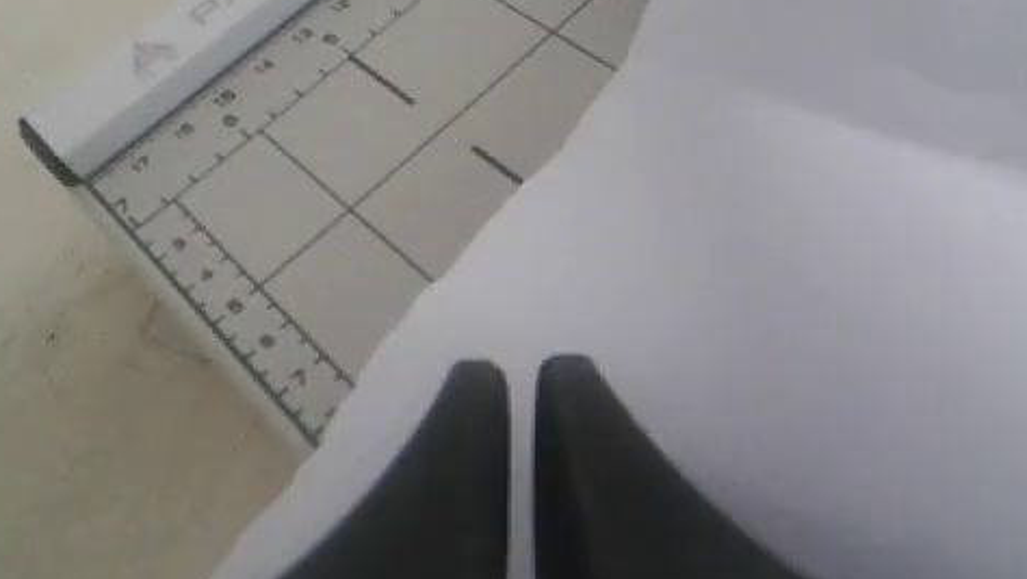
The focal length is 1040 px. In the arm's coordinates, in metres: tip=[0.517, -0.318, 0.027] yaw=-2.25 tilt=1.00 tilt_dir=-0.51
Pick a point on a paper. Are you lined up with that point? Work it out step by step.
Paper: at (874, 230)
Going straight down, the gripper lands at: (551, 519)
Error right in the picture ≈ 0.050 m
Error up in the picture ≈ 0.040 m
Picture right, in the arm's axes = (cos(yaw), sin(yaw)) = (cos(-2.25), sin(-2.25)) = (-0.628, -0.778)
Picture up, in the arm's axes = (-sin(yaw), cos(yaw)) = (0.778, -0.628)
Move = error right · picture right + error up · picture up = 0.050 · (-0.628, -0.778) + 0.040 · (0.778, -0.628) = (0.000, -0.064) m
Target = tip + move = (0.517, -0.318) + (0.000, -0.064) = (0.517, -0.382) m
Length of the move = √(0.000² + (-0.064)²) = 0.064 m
Lined up (within 0.02 m)? 0.064 ≥ 0.02, so no
